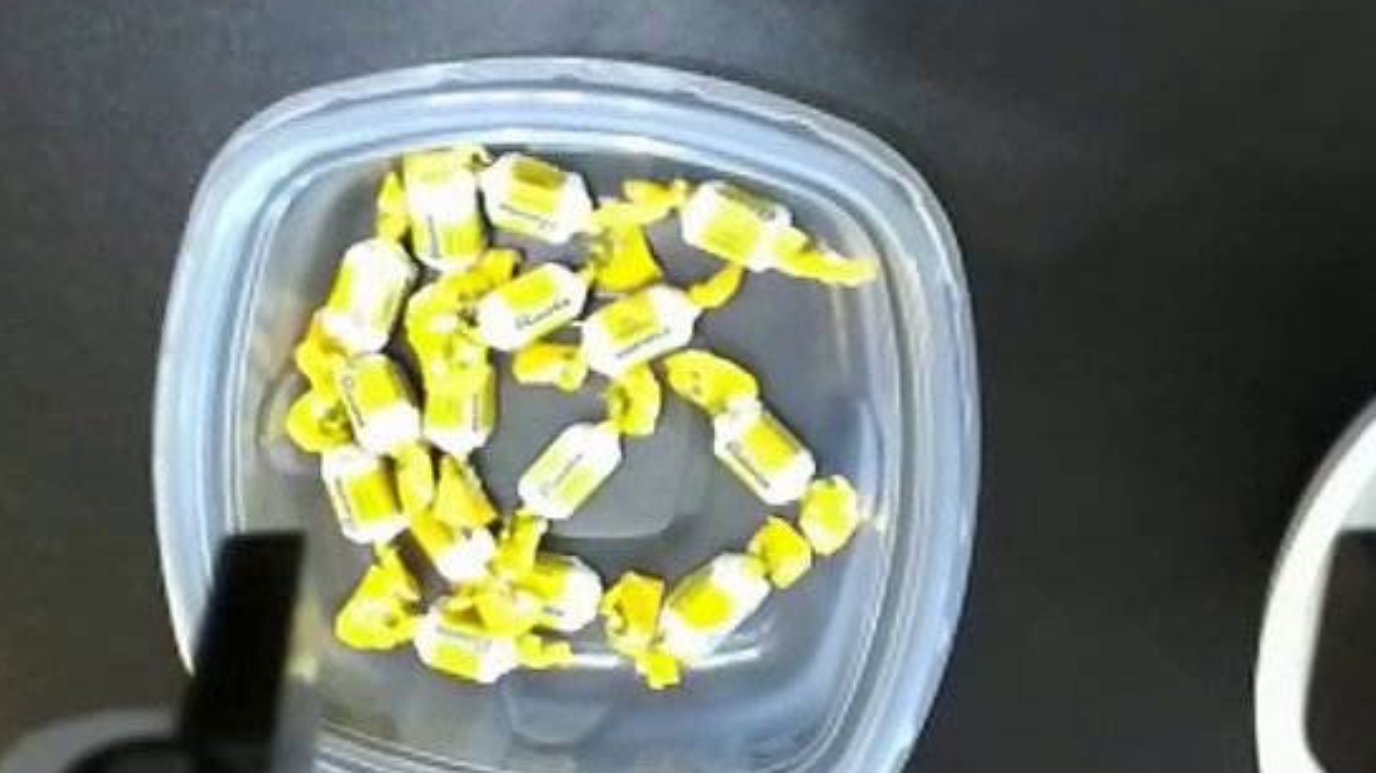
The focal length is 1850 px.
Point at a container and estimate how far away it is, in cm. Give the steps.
Pixel: (579, 771)
Opposite edges: (155, 437), (973, 490)
Size in pixels = √((973 − 155)² + (490 − 437)²) = 820 px
True size ≈ 18.5 cm
Depth = focal length × true size ÷ size in pixels = 1850 × 18.5 ÷ 820 = 41.7 cm
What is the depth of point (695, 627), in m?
0.442
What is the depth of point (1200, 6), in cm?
39.8
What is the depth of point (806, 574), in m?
0.438
